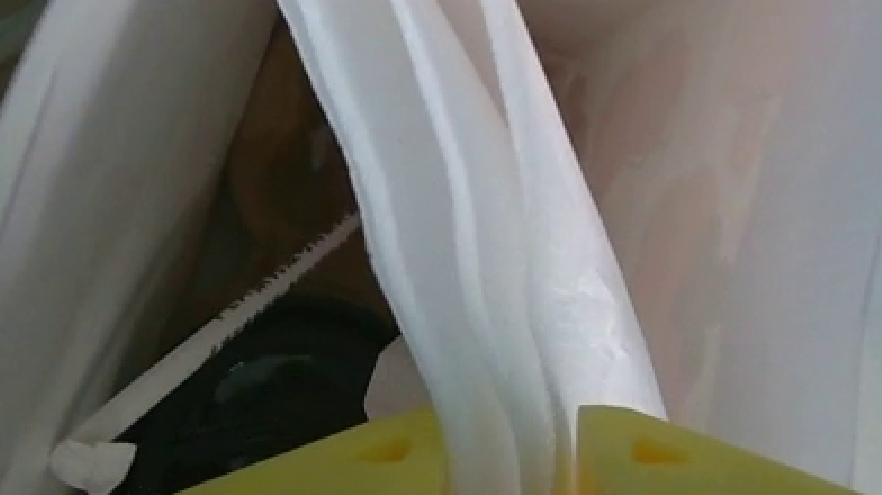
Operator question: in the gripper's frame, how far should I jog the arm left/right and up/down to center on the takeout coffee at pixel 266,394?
Move the gripper 6.3 centimetres left and 8.4 centimetres down.
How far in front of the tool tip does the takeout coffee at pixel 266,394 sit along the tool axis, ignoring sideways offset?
Looks like 9.3 centimetres.
